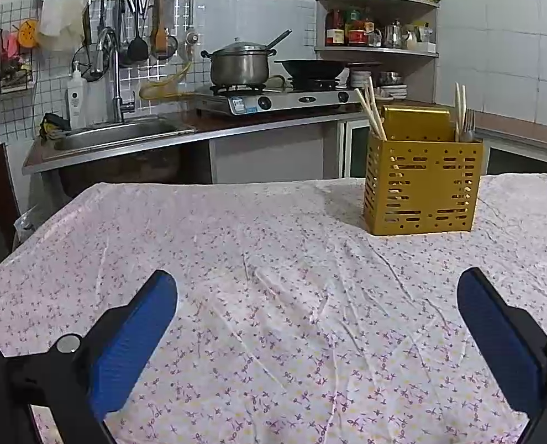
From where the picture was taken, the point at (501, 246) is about 385 mm away.
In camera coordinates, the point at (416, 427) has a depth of 190 mm.
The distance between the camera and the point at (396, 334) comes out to 277 mm.
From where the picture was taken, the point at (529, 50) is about 1233 mm away.
